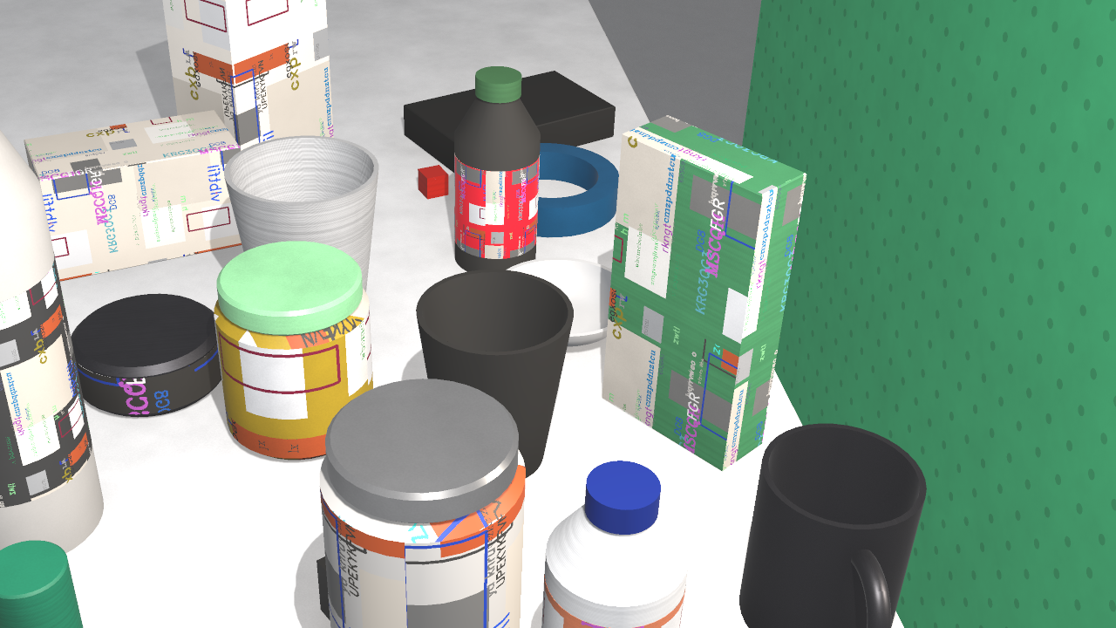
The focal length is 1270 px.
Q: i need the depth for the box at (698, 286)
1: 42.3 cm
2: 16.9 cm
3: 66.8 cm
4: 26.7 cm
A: 3: 66.8 cm
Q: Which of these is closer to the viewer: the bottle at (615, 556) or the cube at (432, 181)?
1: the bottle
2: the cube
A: 1: the bottle
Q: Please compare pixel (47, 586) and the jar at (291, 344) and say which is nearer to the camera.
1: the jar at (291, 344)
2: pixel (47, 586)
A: 2: pixel (47, 586)
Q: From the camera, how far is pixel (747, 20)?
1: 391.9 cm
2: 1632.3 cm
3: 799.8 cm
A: 1: 391.9 cm
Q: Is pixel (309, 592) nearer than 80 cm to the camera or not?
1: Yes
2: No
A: 1: Yes
